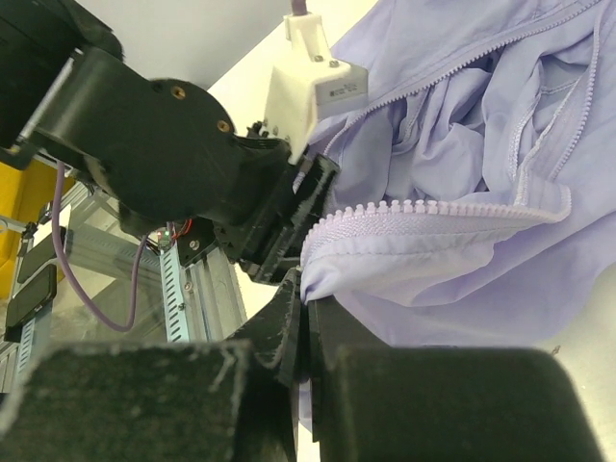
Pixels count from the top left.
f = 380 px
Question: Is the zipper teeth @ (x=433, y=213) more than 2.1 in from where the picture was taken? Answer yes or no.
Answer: yes

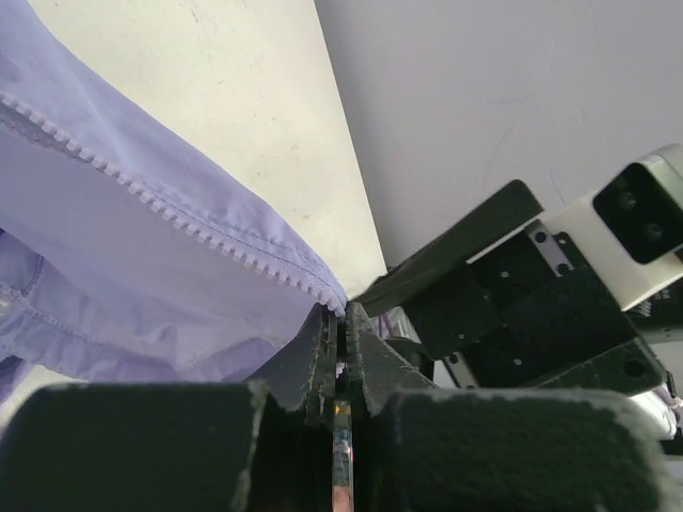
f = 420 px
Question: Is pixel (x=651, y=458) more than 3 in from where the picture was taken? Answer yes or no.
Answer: no

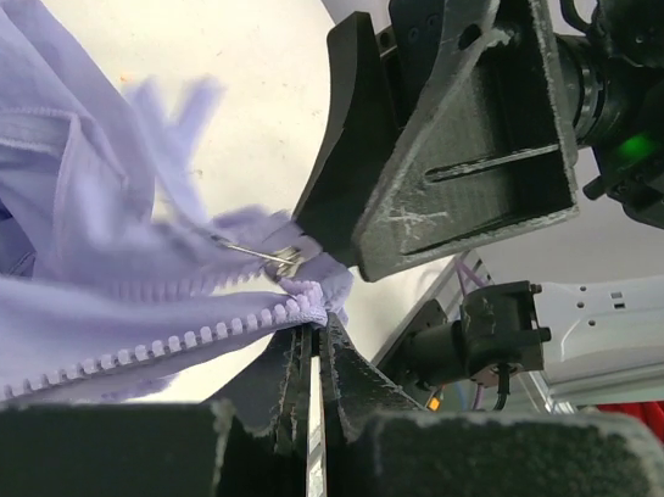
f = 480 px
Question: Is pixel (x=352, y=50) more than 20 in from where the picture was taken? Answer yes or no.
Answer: no

